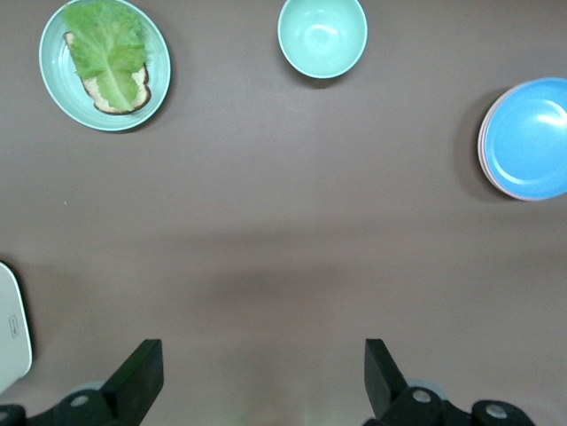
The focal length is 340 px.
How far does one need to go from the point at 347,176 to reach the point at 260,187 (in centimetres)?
15.5

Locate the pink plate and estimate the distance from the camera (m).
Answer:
[483,146], 0.583 m

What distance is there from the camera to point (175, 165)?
58.9 centimetres

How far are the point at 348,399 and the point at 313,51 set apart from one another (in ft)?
2.142

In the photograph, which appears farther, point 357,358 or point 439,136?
point 357,358

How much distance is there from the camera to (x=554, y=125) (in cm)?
59.0

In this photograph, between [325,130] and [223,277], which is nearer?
[325,130]

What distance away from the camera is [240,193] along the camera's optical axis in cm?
60.1

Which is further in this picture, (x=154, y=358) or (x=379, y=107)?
(x=379, y=107)

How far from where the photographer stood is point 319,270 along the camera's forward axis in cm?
63.2

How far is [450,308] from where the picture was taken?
657mm

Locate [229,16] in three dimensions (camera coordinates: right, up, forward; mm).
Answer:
(-93, 323, 551)

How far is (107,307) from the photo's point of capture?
0.631 metres

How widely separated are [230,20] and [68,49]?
10.21 inches

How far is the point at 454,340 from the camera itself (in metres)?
0.670

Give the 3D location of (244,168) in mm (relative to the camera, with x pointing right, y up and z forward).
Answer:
(-73, 84, 594)

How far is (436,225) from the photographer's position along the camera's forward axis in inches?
24.67

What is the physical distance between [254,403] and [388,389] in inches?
25.65
